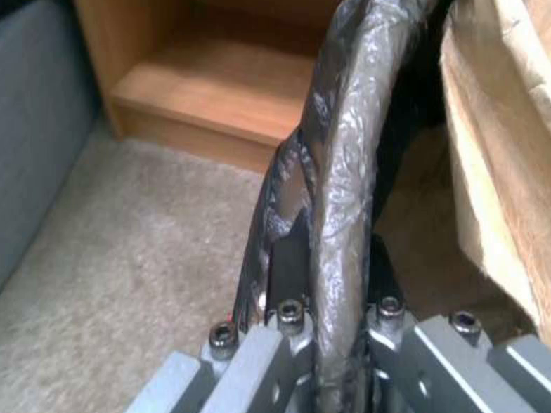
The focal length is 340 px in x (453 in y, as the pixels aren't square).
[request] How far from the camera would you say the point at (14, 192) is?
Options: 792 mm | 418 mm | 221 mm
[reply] 418 mm
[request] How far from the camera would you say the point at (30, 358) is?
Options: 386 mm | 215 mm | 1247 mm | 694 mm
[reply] 386 mm
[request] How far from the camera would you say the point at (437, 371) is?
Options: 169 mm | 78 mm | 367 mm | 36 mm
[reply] 78 mm
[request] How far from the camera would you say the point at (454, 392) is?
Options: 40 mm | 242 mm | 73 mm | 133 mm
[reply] 73 mm
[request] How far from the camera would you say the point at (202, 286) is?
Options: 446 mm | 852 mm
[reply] 446 mm
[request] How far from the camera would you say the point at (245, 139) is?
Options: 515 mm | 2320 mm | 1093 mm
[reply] 515 mm
